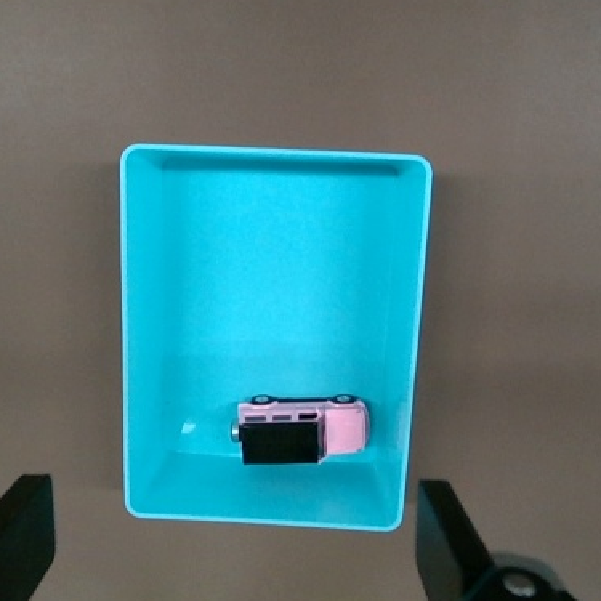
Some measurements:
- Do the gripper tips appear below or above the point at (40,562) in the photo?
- Above
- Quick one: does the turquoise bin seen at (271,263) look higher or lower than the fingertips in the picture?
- Higher
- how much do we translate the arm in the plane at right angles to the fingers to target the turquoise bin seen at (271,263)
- Right: 0.6cm, then up: 1.5cm
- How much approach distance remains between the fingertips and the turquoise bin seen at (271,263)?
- 41.7cm
